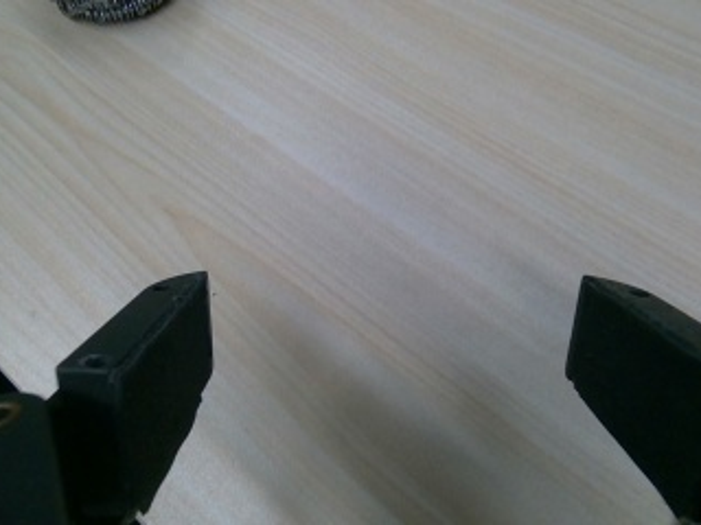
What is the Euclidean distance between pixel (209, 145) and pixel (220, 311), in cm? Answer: 6.0
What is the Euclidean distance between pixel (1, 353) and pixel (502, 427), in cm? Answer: 14.7
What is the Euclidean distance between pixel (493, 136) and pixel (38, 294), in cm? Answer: 15.4
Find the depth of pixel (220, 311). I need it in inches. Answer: 5.6
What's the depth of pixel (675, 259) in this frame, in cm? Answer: 14.0
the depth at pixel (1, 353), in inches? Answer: 5.5
